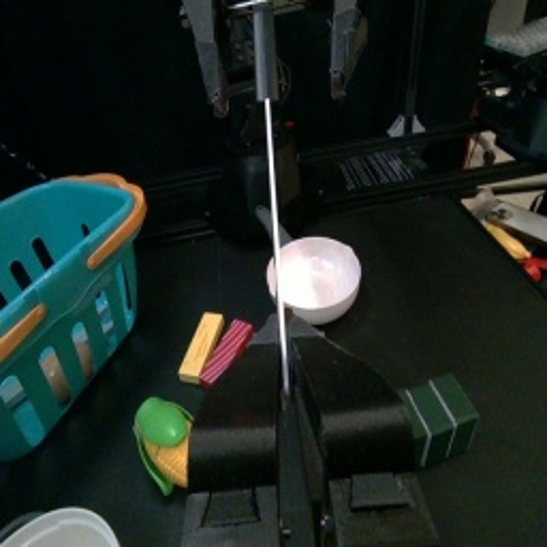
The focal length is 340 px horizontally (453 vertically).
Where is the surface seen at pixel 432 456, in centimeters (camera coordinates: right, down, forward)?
(13.5, 11.5, 28.4)

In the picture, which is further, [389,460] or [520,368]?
[520,368]

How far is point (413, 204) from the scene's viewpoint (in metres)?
0.592

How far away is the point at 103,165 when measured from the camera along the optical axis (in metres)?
0.737

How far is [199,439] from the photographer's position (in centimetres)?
7.1

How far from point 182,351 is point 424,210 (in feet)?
1.421

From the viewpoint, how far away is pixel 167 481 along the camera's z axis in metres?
0.291

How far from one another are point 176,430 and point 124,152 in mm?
589

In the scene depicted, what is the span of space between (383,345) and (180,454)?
0.238 metres

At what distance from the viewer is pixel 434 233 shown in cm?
52.6

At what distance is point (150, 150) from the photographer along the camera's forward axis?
0.738 meters

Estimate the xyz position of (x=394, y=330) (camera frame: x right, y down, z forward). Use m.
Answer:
(0.144, 0.049, 0.404)

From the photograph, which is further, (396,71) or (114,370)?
(396,71)

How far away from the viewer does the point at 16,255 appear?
0.425 meters

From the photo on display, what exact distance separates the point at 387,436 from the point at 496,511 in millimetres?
274

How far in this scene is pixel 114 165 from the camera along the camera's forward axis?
2.432 ft

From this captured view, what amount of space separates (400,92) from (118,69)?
60.0 cm

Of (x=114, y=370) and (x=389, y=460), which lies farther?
(x=114, y=370)

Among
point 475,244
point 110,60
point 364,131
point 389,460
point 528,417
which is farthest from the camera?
point 364,131

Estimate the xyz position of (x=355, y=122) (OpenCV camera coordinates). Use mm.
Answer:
(190, -270, 782)

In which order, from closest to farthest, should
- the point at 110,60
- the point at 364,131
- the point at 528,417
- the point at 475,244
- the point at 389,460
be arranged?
the point at 389,460 → the point at 528,417 → the point at 475,244 → the point at 110,60 → the point at 364,131

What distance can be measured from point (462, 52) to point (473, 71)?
0.143ft

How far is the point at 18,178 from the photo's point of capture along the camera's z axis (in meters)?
0.637
